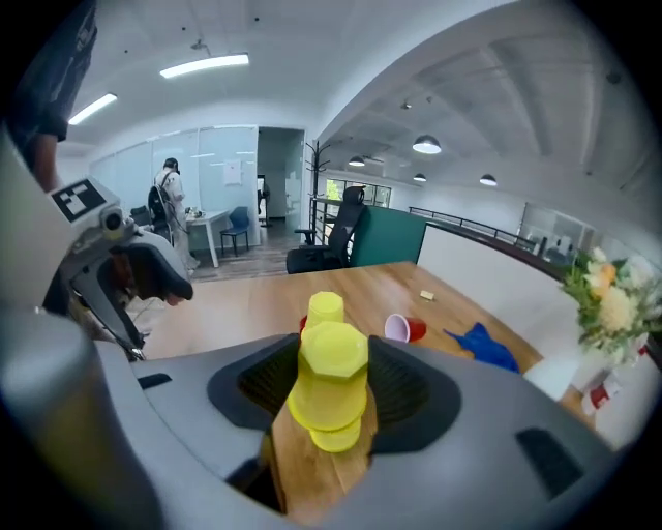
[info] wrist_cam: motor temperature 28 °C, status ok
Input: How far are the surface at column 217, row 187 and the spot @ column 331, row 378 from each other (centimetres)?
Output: 340.3
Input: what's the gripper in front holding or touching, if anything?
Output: a yellow object with a faceted top
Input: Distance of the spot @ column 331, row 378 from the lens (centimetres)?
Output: 8.3
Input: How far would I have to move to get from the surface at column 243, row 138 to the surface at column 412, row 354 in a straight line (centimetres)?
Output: 350.5
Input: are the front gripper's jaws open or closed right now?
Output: they're closed in on something between them.
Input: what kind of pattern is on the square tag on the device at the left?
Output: black and white blocky marker
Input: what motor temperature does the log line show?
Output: the log shows a motor temperature of 28 °c.
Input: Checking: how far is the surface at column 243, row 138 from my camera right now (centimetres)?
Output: 214.9
